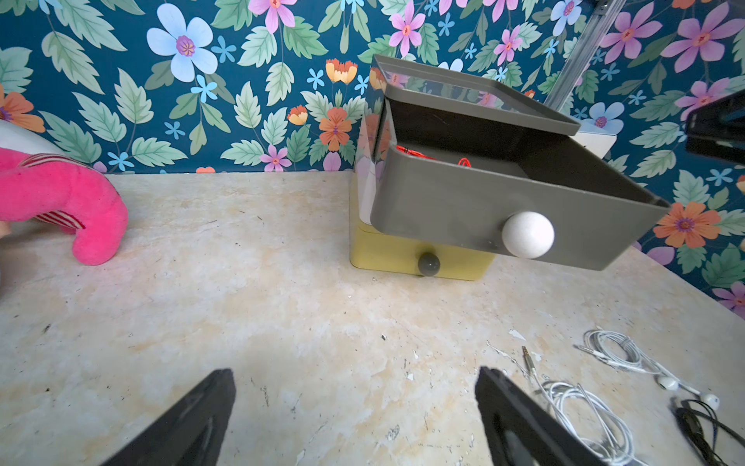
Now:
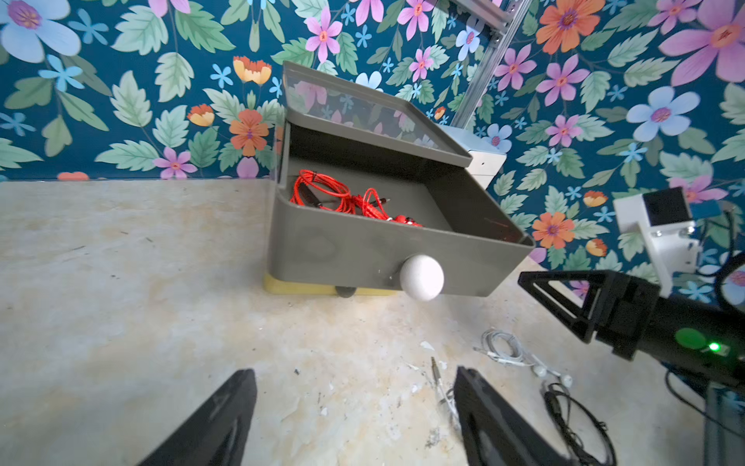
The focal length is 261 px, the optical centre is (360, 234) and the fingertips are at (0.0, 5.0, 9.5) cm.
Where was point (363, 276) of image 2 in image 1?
[462, 234]
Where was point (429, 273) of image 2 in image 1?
[539, 227]
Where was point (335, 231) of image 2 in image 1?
[441, 182]
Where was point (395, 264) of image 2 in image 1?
[497, 222]
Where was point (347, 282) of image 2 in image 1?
[447, 239]
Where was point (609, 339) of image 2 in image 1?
out of view
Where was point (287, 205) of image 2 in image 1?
[397, 153]
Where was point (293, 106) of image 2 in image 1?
[393, 84]
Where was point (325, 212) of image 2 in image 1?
[434, 162]
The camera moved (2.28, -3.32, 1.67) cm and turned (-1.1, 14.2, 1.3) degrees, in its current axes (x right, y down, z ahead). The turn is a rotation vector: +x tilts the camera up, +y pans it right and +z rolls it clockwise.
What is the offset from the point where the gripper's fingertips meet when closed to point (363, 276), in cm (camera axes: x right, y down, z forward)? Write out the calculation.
Same point in image 1: (462, 234)
Lens distortion: small
Without the rotation = (462, 234) rotated by (1.1, -14.2, -1.3) degrees = (393, 228)
Disparity in y = 228 - 276 = -48 px
Pixels from centre = 228 - 234 = -6 px
Depth = (focal length * move down - pixels from centre * move ahead) / disparity = (261 * (-3.32) - (-6) * 1.67) / (-48) = (-866.52 - (-10.02)) / (-48) = -856.5 / (-48) = 17.8 cm
Right of the camera: about 0.2 cm
Down from the camera: about 2.7 cm
From the fingertips = (right, down, depth) - fingertips = (0.2, 2.7, 17.8) - (0.0, 5.0, 9.5) = (0.2, -2.3, 8.3) cm
If I closed now, would that point be between the fingertips? no
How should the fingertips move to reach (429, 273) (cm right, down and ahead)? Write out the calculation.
Same point in image 1: (539, 227)
Lens distortion: small
Without the rotation = (539, 227) rotated by (1.1, -14.2, -1.3) degrees = (456, 220)
Disparity in y = 220 - 273 = -53 px
Pixels from centre = 220 - 234 = -14 px
Depth = (focal length * move down - pixels from centre * move ahead) / disparity = (261 * (-3.32) - (-14) * 1.67) / (-53) = (-866.52 - (-23.38)) / (-53) = -843.14 / (-53) = 15.9 cm
Right of the camera: about 4.2 cm
Down from the camera: about 2.2 cm
From the fingertips = (right, down, depth) - fingertips = (4.2, 2.2, 15.9) - (0.0, 5.0, 9.5) = (4.2, -2.8, 6.4) cm
If I closed now, would that point be between the fingertips? no
